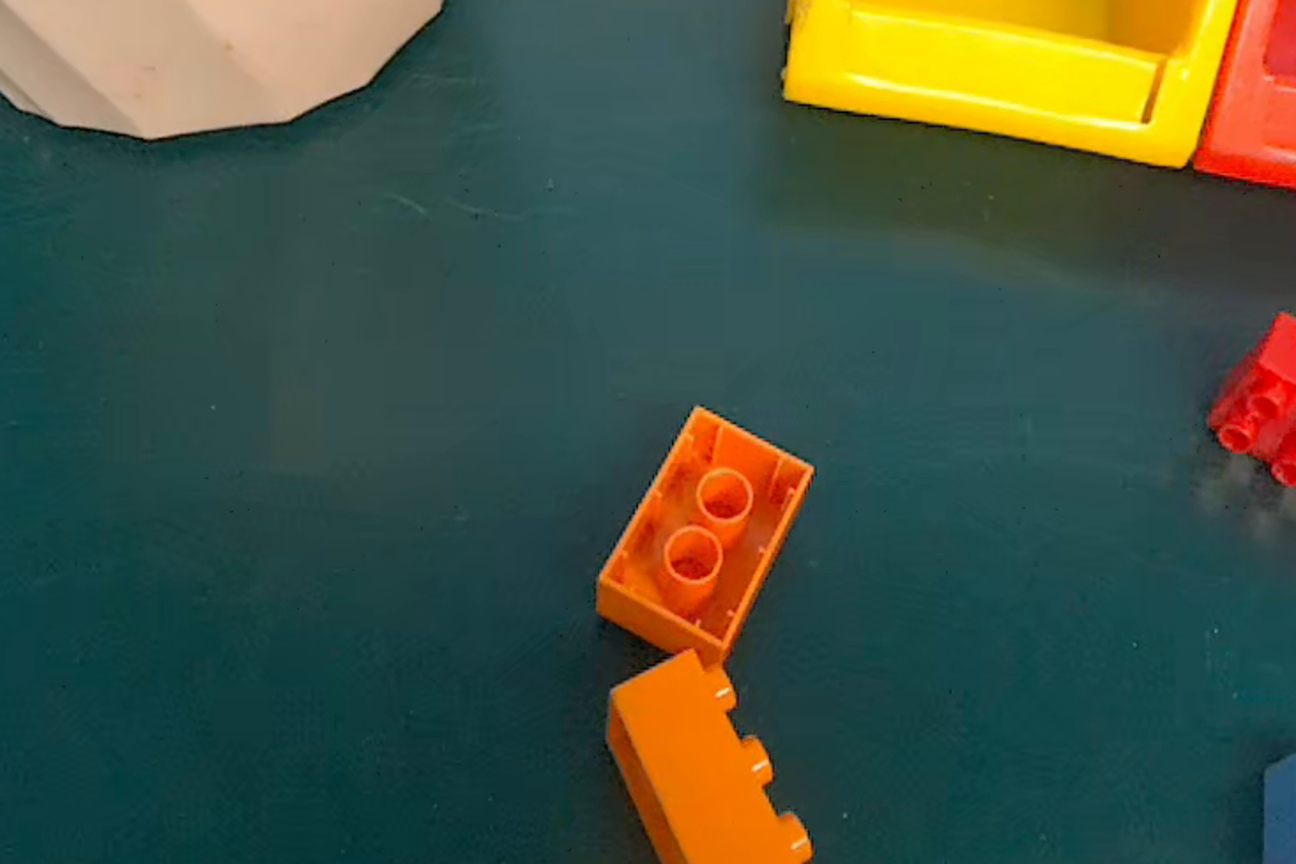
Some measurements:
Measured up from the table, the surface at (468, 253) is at zero centimetres.
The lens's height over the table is twenty-seven centimetres.
